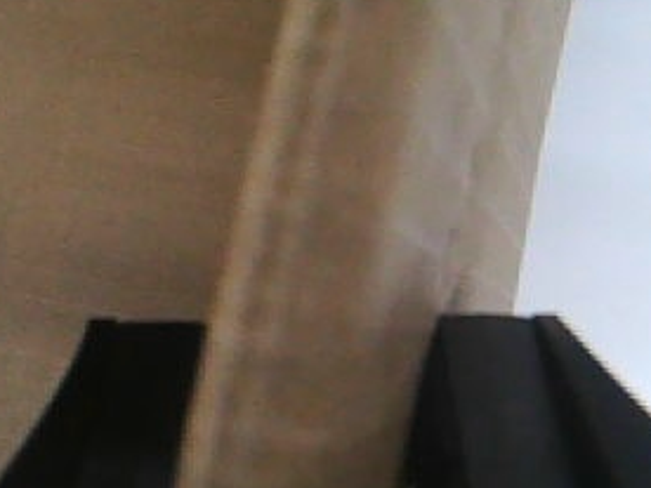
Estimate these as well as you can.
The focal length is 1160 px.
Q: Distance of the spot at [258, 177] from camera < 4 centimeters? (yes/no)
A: No
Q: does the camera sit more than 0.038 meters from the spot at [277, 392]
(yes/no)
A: Yes
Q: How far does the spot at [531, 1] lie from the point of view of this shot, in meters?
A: Looks like 0.151 meters.
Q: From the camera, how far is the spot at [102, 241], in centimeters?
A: Somewhere near 35.1 centimeters.
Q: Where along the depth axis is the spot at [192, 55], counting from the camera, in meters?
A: Approximately 0.353 meters.
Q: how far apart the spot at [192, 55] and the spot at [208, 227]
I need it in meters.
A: Best guess: 0.053 meters.
